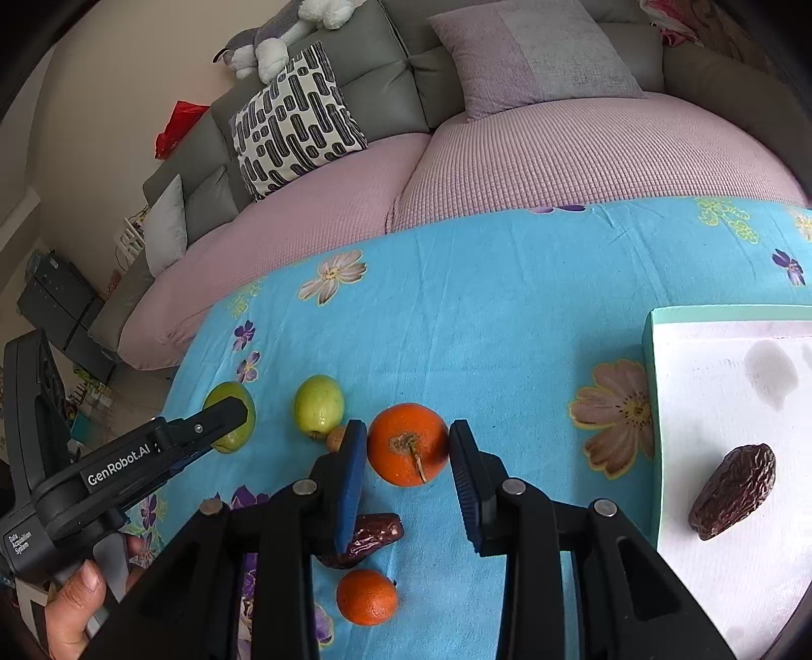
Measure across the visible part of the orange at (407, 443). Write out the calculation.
Actual span ≈ 3.4 cm
Edges: (407, 403), (407, 486)
Apparent span = 486 - 403 = 83 px
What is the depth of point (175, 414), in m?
0.32
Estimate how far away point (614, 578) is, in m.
0.04
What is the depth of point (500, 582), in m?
0.12
